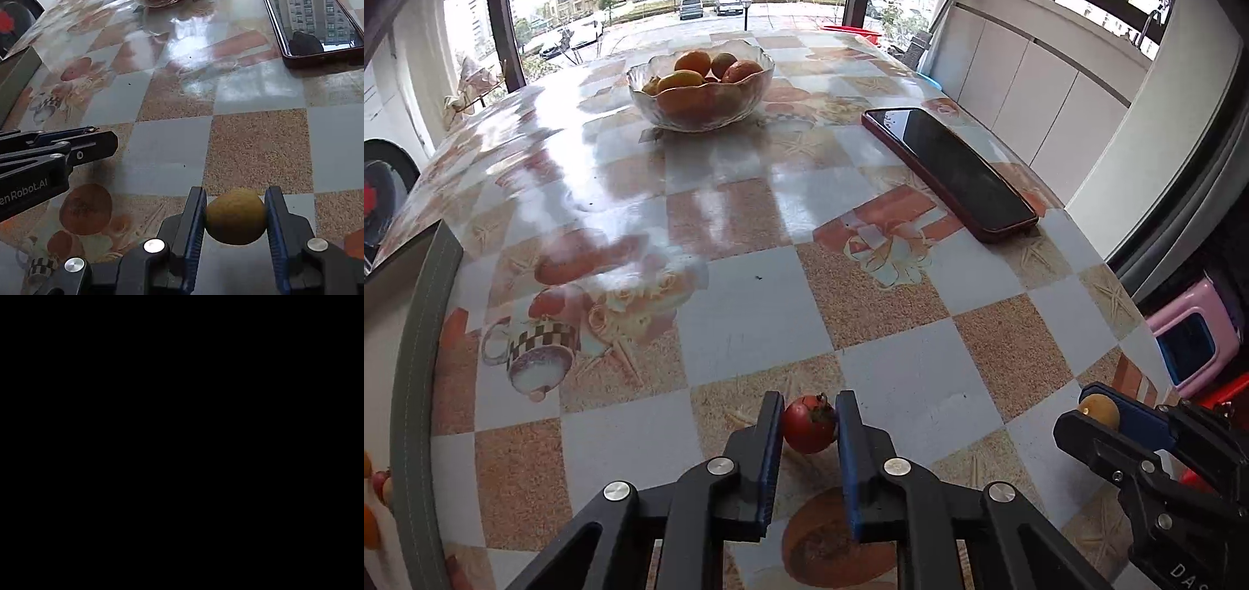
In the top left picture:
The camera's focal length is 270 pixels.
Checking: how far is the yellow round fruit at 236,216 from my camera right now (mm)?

Approximately 101 millimetres.

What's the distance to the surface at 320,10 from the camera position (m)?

Roughly 0.203 metres from the viewpoint.

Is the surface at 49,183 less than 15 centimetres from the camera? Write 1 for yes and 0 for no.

1

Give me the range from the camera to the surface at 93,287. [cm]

7.1 centimetres.

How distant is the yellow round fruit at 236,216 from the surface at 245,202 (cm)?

Looks like 0.7 centimetres.

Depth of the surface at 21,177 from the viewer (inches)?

Its depth is about 4.2 inches.

